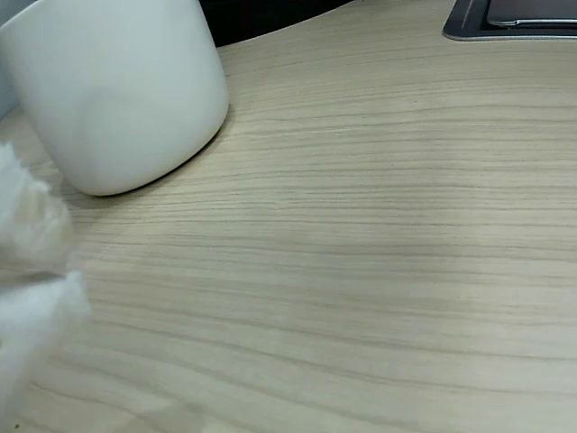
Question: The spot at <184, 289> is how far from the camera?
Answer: 138mm

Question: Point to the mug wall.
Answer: <126, 89>

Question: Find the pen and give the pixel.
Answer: Pen not found

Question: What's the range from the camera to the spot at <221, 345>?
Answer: 117mm

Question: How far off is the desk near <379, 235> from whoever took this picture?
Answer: 130mm

